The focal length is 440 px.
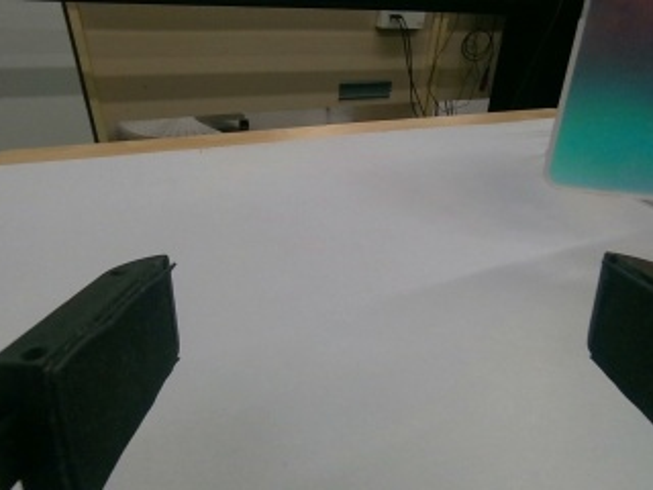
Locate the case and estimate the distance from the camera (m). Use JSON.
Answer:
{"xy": [637, 92], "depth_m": 0.232}

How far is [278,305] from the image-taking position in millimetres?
251

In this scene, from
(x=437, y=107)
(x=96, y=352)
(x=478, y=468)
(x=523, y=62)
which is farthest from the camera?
(x=437, y=107)

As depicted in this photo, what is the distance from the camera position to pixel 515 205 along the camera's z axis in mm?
371

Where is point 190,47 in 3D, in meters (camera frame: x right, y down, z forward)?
(-0.402, -0.585, 1.319)

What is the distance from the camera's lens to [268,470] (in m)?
0.170

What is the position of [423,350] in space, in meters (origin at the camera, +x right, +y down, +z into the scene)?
(0.050, 0.054, 0.227)

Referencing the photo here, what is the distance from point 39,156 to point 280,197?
27.1cm

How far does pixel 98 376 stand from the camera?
0.066 meters

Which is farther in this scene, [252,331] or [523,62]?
[523,62]

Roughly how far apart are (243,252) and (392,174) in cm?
18.0

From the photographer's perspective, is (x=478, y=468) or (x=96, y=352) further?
(x=478, y=468)

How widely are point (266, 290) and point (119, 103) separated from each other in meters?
1.299

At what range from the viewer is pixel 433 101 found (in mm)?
1736

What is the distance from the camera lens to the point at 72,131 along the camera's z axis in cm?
129.2

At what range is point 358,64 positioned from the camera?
5.054 ft

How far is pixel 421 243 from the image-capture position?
31.2cm

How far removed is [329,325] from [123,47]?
4.304 feet
